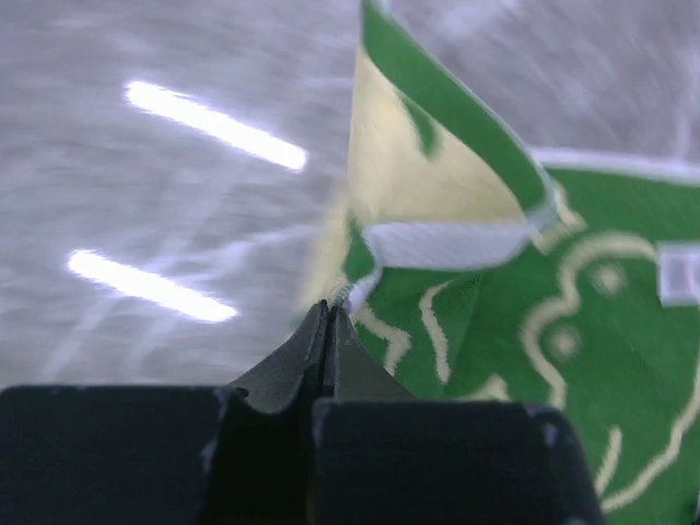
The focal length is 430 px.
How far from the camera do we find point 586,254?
0.776 feet

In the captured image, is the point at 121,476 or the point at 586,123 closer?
the point at 121,476

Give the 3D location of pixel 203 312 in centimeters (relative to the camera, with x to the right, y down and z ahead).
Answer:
(-7.6, 2.5, 22.5)

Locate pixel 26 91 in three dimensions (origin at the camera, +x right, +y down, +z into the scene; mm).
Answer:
(-155, -84, 204)

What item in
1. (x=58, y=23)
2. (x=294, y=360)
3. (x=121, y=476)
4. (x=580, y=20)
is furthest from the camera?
(x=580, y=20)

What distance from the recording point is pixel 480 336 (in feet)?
0.780

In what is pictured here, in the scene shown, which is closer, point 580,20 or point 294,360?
point 294,360

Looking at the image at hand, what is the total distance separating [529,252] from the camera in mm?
234

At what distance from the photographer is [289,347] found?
104 mm

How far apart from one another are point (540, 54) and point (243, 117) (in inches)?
6.25

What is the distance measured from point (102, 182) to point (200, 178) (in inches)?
1.91

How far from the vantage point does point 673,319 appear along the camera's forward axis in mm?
246

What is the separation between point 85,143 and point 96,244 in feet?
0.164

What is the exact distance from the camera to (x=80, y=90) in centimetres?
20.6

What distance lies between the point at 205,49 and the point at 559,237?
209 millimetres

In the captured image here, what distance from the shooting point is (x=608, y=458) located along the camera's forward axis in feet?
0.834

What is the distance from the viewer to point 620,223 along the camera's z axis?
9.29 inches
